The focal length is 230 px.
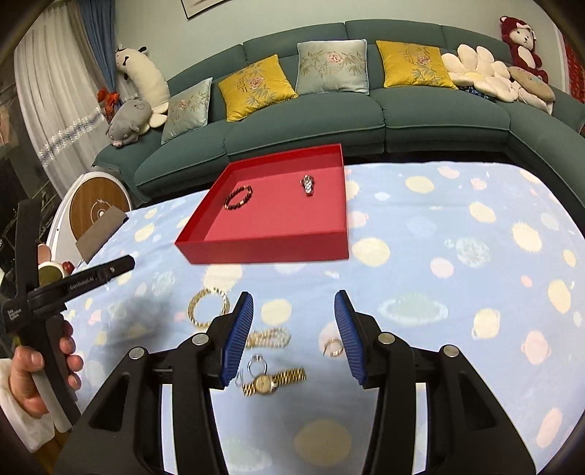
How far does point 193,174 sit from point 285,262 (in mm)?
962

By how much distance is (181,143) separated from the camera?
106.7 centimetres

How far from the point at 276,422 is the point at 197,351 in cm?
14.9

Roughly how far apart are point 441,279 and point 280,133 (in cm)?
83.6

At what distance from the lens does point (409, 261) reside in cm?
23.6

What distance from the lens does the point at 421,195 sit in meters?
0.31

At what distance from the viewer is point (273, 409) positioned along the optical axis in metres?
0.16

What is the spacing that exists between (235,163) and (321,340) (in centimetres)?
38.9

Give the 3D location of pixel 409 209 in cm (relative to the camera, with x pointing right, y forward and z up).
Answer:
(16.9, 29.4, 4.1)

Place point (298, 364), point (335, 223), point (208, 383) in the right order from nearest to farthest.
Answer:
point (208, 383)
point (298, 364)
point (335, 223)

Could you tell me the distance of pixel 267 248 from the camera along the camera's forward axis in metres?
0.27

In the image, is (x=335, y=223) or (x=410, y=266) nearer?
(x=410, y=266)

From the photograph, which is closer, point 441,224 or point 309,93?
point 441,224

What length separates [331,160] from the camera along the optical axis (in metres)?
0.42

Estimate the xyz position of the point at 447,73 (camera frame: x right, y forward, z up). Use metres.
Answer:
(0.855, 0.766, 0.908)

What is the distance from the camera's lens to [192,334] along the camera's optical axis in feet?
0.78

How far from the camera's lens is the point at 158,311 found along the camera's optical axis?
275mm

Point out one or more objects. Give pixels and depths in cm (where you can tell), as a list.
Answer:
- red tray [263, 250]: 27.1 cm
- gold watch [272, 380]: 17.8 cm
- small hoop [333, 346]
- silver watch band [308, 185]
- dark beaded bracelet [238, 197]
- ring [257, 363]
